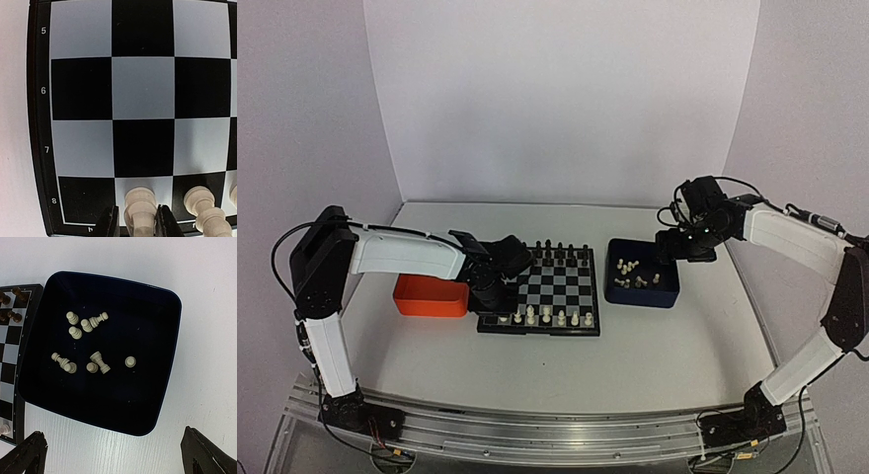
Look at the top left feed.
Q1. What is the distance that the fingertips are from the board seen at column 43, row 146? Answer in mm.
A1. 61 mm from the fingertips.

